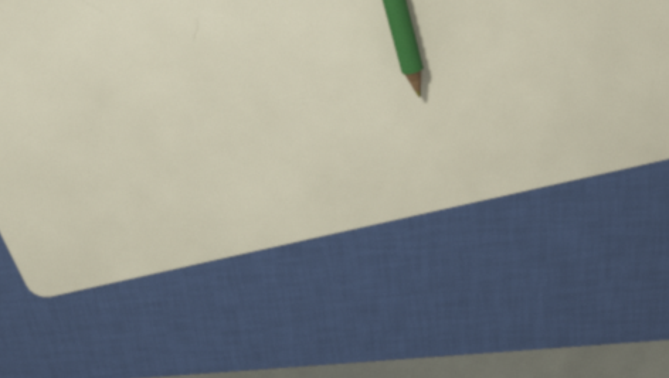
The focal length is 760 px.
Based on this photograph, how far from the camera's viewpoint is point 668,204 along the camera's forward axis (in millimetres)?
438

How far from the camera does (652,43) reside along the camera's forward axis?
1.304 ft

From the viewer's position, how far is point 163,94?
43.3 cm

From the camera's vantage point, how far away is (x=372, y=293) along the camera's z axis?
479mm

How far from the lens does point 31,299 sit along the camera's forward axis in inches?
19.65

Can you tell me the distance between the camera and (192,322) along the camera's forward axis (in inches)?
19.61

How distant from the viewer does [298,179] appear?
0.45m

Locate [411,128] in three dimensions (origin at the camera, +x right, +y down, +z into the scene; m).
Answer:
(0.045, -0.035, 0.430)

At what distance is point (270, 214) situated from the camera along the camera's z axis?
1.511 ft

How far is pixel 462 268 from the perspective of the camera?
467 millimetres
